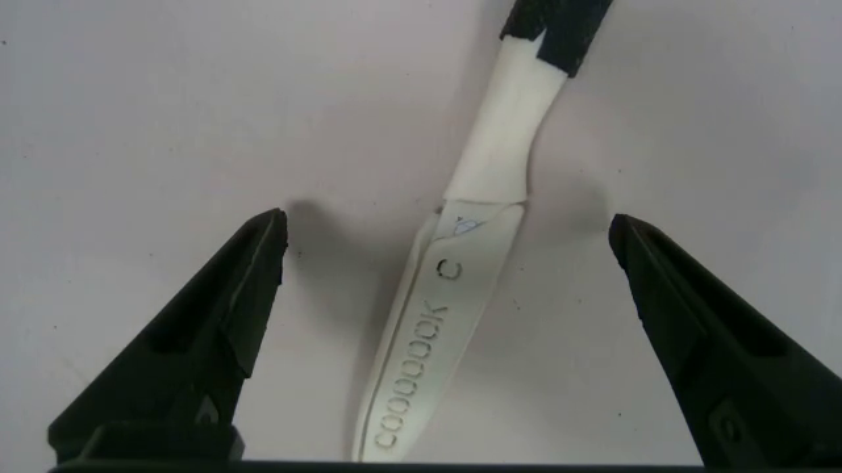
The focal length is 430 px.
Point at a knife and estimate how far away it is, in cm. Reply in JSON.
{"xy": [465, 281], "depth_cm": 13.9}
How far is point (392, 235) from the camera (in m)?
0.14
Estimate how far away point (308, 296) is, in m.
0.15
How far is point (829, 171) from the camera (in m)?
0.14
